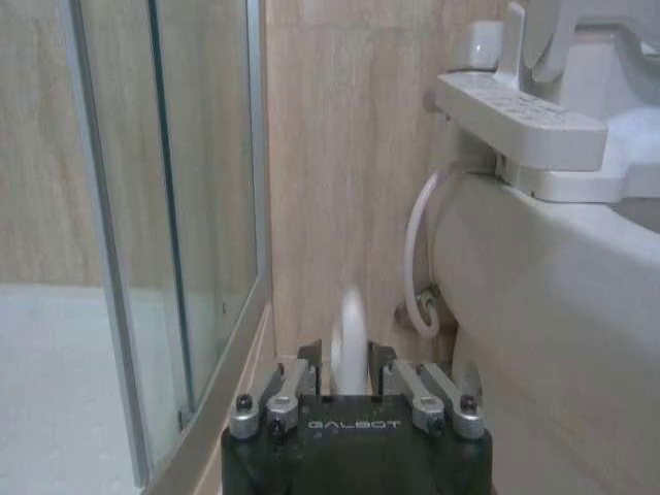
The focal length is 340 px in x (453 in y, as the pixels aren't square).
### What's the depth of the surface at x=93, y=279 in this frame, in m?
0.821

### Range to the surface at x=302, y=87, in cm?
71.6

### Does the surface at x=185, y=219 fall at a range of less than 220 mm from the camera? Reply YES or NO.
NO

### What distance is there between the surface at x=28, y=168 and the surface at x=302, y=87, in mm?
649

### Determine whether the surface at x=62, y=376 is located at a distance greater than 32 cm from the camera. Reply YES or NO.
YES

